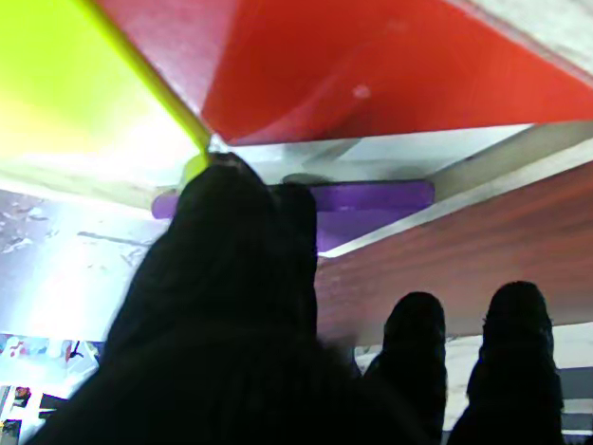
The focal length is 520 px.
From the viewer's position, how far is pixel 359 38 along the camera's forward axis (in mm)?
91

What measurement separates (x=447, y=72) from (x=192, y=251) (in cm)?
5.8

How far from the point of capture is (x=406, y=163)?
0.466 ft

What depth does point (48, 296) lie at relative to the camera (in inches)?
15.76

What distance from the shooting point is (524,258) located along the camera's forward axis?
9.92 inches

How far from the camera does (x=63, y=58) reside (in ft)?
0.337

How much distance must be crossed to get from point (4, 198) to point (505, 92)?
0.196 meters

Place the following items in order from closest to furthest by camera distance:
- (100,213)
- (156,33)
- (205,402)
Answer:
(205,402) → (156,33) → (100,213)

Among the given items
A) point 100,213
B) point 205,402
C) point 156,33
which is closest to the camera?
point 205,402

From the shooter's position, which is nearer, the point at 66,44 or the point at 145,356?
the point at 145,356

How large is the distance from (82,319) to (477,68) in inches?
18.64

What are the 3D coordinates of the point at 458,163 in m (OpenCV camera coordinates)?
(0.046, -0.017, 0.141)

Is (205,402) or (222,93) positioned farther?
(222,93)

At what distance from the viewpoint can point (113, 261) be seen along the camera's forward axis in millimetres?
299

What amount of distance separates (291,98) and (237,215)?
37 mm

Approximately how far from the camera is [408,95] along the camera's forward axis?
0.105 metres

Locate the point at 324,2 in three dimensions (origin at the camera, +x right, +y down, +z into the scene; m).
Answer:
(0.005, -0.036, 0.084)

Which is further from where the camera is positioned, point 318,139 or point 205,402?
point 318,139

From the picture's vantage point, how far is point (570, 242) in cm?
22.7

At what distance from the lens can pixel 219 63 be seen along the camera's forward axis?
10.2 centimetres

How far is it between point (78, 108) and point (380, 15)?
0.071 metres

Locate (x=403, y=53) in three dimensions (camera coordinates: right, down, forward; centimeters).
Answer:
(2.0, -3.1, 9.3)

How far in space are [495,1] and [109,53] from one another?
70 mm
